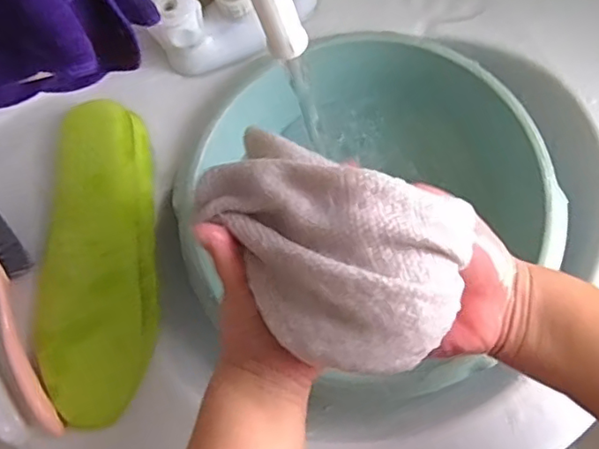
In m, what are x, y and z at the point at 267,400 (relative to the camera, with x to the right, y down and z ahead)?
(-0.018, 0.103, 0.346)

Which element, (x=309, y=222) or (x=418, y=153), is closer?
(x=309, y=222)

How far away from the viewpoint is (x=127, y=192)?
47.6 centimetres

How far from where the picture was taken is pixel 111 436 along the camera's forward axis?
448 mm

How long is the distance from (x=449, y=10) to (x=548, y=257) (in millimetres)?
236

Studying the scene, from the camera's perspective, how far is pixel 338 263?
0.294 metres

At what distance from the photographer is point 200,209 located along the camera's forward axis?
342 millimetres

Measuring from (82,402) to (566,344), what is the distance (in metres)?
0.344

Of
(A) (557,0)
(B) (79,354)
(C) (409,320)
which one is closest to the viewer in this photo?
(C) (409,320)

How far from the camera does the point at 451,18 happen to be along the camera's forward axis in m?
0.513

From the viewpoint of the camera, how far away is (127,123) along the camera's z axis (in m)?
0.490

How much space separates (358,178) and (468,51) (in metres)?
0.264

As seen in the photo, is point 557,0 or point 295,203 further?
point 557,0

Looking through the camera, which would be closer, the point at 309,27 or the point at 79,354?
the point at 79,354

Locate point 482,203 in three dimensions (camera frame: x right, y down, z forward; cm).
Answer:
(16.8, -1.9, 52.8)

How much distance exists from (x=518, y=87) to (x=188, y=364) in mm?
347

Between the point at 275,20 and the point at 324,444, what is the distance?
301 millimetres

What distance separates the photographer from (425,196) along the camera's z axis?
0.997ft

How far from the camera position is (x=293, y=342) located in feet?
1.027

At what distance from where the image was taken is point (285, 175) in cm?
31.5

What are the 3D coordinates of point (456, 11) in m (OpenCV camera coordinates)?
(0.141, -0.191, 0.514)

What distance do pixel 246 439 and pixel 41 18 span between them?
23.4 centimetres

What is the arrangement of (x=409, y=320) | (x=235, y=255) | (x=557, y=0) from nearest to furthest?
(x=409, y=320), (x=235, y=255), (x=557, y=0)
